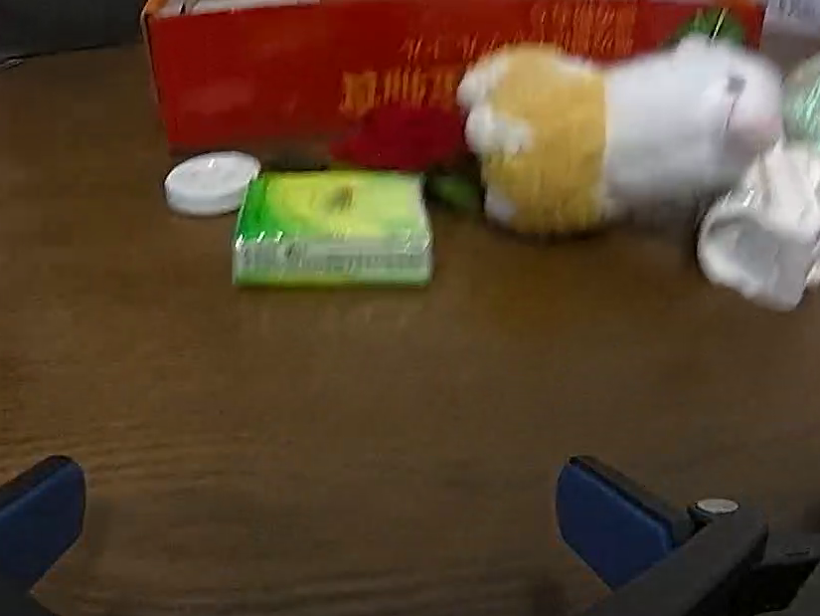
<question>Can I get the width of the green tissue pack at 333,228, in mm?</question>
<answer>67 millimeters.</answer>
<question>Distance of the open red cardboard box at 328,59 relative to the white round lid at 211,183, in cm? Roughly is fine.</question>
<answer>8 centimeters.</answer>
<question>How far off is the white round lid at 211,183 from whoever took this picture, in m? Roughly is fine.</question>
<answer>0.30 meters.</answer>
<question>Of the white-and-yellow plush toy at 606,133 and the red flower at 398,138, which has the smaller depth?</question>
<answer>The white-and-yellow plush toy.</answer>
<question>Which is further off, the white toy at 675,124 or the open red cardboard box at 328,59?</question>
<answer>The open red cardboard box.</answer>
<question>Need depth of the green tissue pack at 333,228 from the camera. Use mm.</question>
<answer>249 millimeters.</answer>
